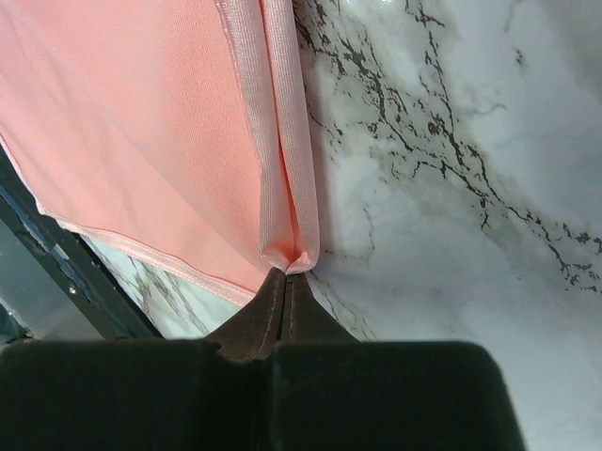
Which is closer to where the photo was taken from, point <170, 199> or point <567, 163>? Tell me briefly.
The nearer one is point <567, 163>.
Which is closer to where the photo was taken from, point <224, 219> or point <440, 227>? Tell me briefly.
The nearer one is point <440, 227>.
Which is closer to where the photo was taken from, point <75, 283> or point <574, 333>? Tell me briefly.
The nearer one is point <574, 333>.
